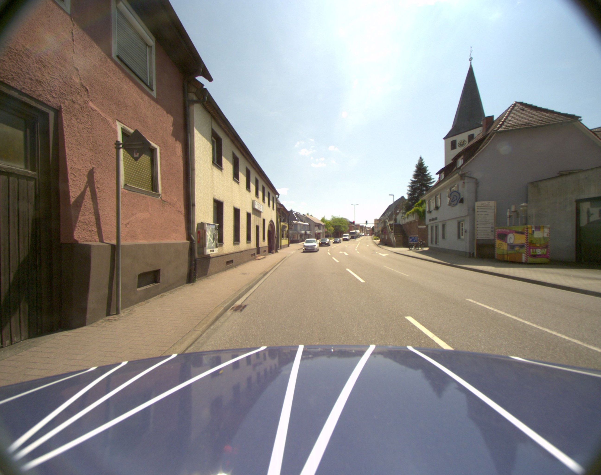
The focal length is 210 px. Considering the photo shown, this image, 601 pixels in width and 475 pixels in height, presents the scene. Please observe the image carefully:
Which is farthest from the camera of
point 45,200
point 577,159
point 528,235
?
point 577,159

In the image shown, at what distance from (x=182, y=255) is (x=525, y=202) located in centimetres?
1817

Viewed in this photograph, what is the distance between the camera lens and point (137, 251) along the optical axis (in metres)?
4.37

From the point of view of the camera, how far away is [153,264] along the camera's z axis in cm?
479

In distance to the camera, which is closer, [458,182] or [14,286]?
[14,286]

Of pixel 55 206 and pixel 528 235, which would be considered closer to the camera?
pixel 55 206

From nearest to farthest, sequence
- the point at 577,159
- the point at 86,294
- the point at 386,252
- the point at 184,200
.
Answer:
the point at 86,294 < the point at 184,200 < the point at 577,159 < the point at 386,252

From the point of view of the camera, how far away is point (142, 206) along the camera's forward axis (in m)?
4.67

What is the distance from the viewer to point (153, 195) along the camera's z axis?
5.10 m

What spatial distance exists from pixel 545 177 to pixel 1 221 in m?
20.7

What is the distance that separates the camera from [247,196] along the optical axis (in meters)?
12.2

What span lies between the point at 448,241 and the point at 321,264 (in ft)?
38.6

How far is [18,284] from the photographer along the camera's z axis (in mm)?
2800

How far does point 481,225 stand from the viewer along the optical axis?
13016mm

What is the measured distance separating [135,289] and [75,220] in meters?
1.76

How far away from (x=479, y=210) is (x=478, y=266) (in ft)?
15.2

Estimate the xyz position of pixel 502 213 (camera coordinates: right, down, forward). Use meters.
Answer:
(12.30, -1.64, 12.94)

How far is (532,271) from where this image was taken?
866 centimetres

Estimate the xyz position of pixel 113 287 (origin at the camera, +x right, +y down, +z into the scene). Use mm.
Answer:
(-3287, 838, 3684)

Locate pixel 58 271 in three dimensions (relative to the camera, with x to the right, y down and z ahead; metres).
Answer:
(-3.59, 0.47, 3.11)

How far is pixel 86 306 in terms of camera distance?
3.30 metres

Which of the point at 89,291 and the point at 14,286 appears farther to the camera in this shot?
the point at 89,291

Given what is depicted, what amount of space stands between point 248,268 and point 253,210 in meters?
4.30
